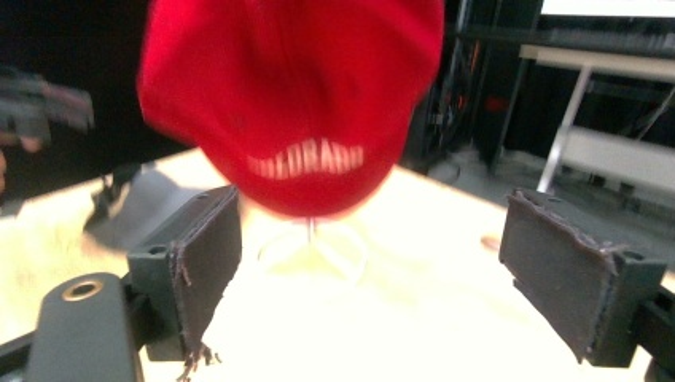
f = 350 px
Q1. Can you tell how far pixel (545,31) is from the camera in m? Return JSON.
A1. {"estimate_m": 1.40}

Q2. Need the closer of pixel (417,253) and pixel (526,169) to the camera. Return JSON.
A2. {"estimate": "pixel (417,253)"}

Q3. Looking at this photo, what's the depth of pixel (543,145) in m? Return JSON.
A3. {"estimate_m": 1.99}

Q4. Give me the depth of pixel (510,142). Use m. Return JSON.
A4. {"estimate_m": 2.10}

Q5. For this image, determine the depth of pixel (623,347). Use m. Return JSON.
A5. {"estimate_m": 0.07}

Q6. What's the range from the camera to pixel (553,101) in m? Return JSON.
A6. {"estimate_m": 1.87}

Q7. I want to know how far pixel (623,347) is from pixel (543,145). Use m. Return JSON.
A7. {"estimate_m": 2.25}

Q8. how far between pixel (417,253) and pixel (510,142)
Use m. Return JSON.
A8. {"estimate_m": 1.96}

